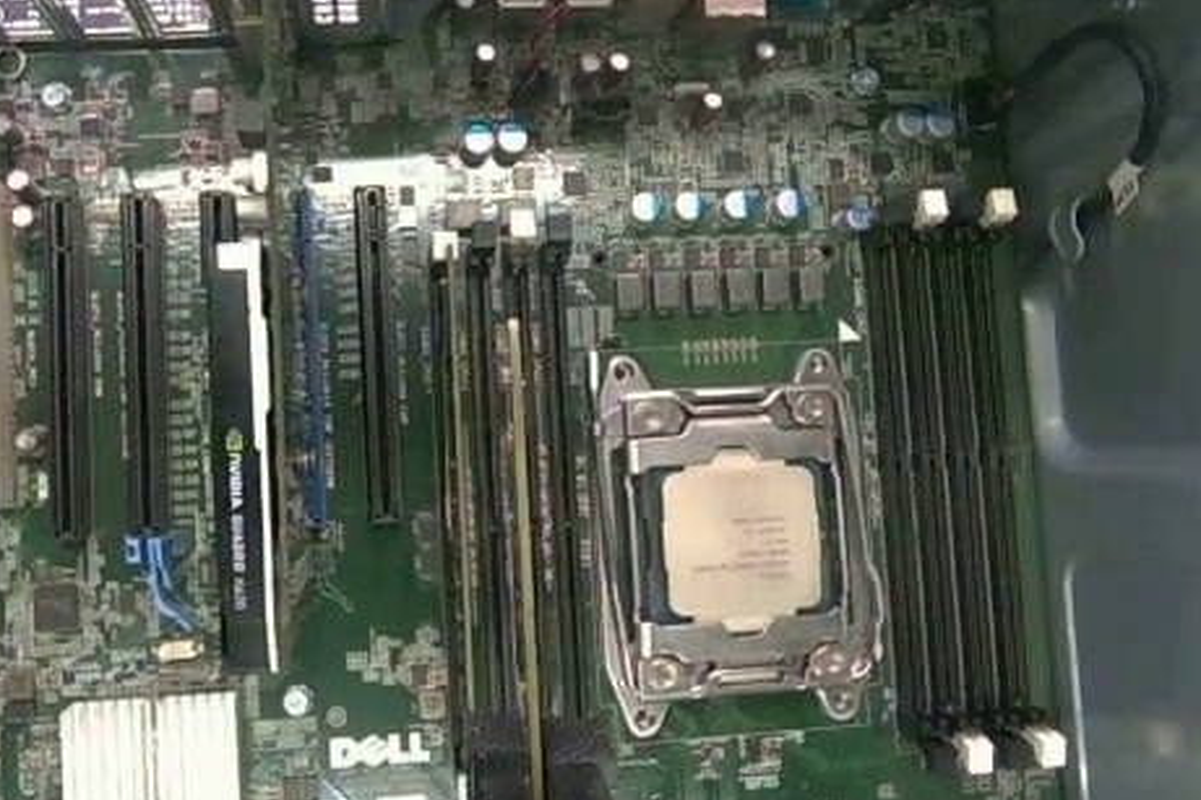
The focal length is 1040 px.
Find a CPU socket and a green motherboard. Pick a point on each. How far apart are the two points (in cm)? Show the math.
CPU socket: pixel (741, 587), depth ≈ 27.8 cm
Green motherboard: pixel (699, 194), depth ≈ 29.3 cm
Difference across the image ≈ 10.9 cm
Depth difference = 29.3 - 27.8 = 1.5 cm
Distance = √(difference across the image² + depth difference²) = √(10.9² + 1.5²) = 11.0 cm
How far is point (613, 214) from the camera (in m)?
0.29
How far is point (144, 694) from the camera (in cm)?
26.9
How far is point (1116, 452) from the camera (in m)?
0.27
